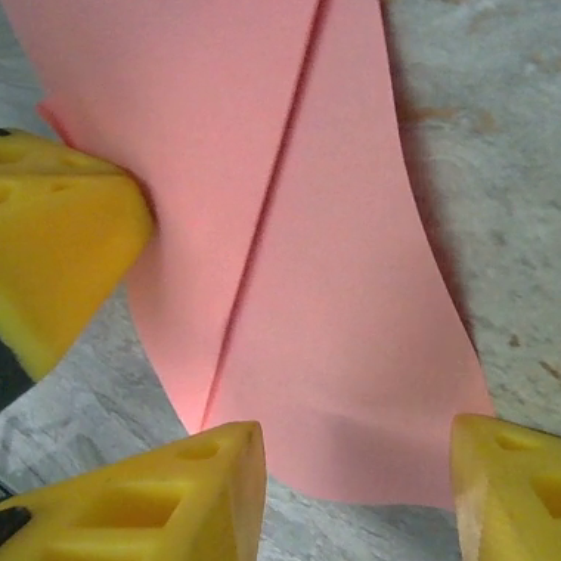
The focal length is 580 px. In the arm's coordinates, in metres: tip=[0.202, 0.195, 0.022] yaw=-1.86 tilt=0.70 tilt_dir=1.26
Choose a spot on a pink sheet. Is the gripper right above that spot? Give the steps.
Pink sheet: pixel (195, 14)
Spot straight below the gripper: (399, 409)
Error right in the picture ≈ -0.040 m
Error up in the picture ≈ 0.064 m
Picture right, in the arm's axes = (cos(yaw), sin(yaw)) = (cos(-1.86), sin(-1.86)) = (-0.285, -0.958)
Picture up, in the arm's axes = (-sin(yaw), cos(yaw)) = (0.958, -0.285)
Move = error right × picture right + error up × picture up = -0.040 × (-0.285, -0.958) + 0.064 × (0.958, -0.285) = (0.073, 0.020) m
New position = tip + move = (0.202, 0.195) + (0.073, 0.020) = (0.275, 0.215) m
Distance to move = √(0.073² + 0.020²) = 0.076 m
Lined up (within 0.02 m)? 0.076 ≥ 0.02, so no
